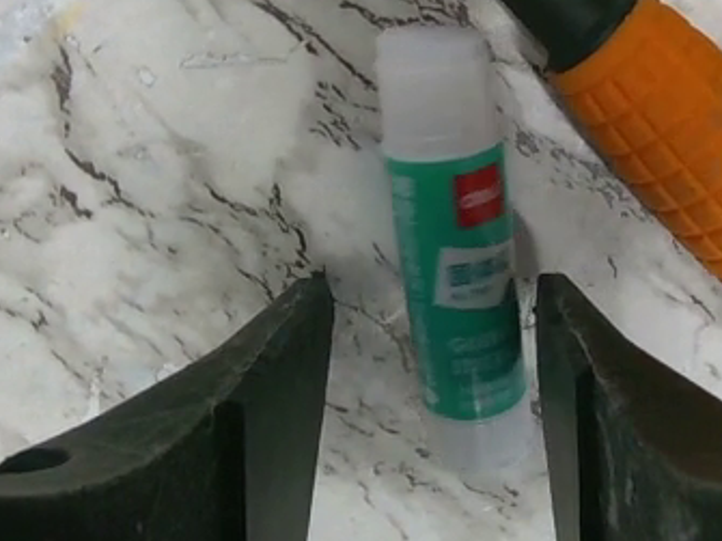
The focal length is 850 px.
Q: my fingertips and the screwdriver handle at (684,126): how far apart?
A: 5.2 cm.
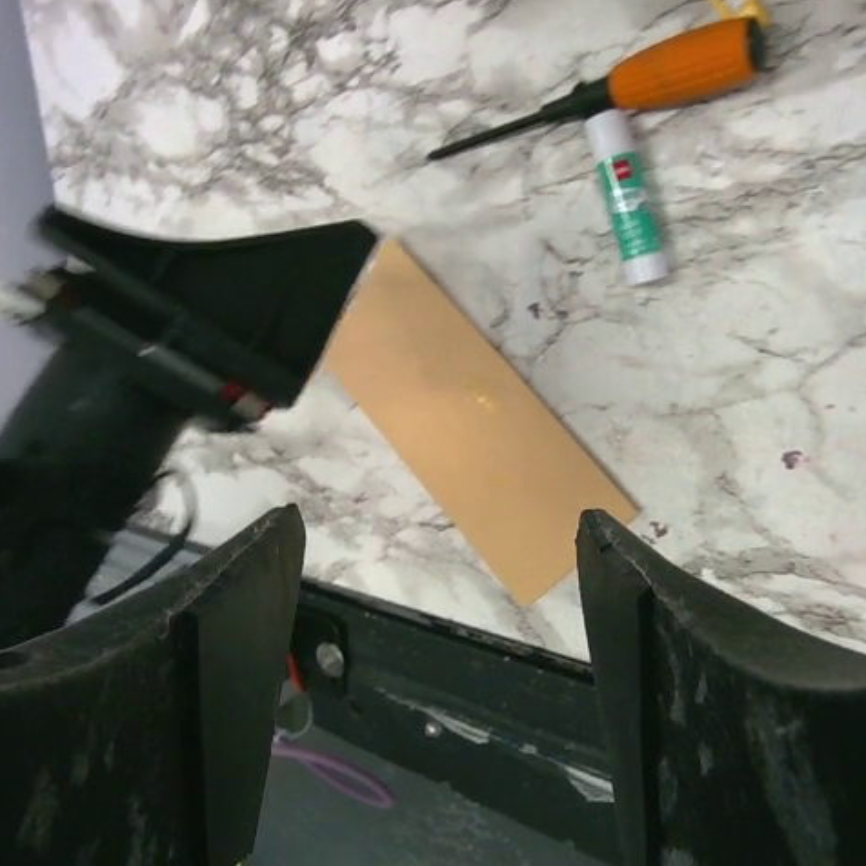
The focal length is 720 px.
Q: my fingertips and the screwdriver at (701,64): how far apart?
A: 24.8 cm.
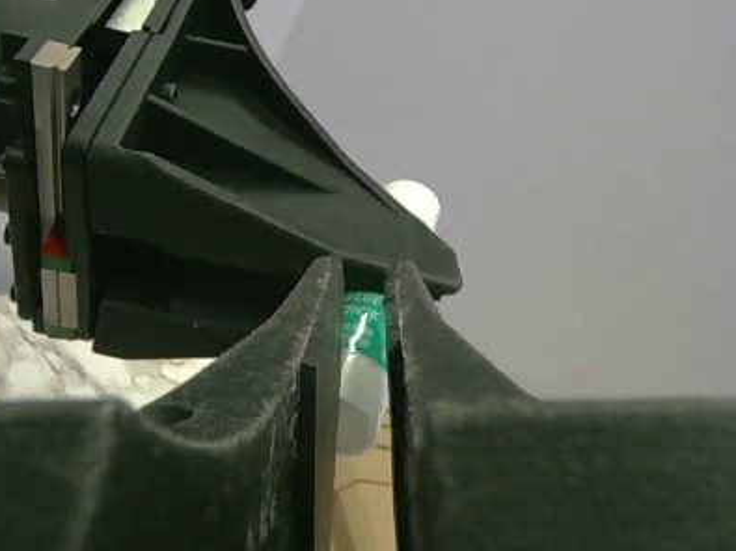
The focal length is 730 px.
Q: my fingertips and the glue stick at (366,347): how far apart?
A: 1.4 cm.
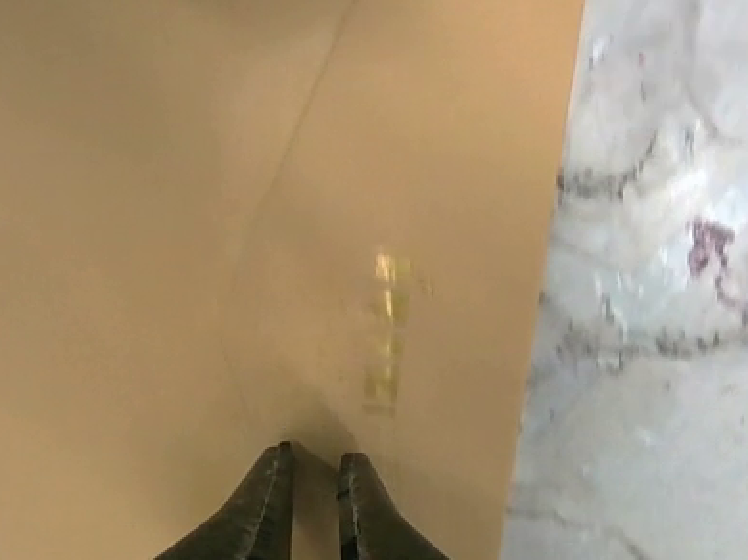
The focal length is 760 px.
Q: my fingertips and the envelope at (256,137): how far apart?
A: 6.4 cm.
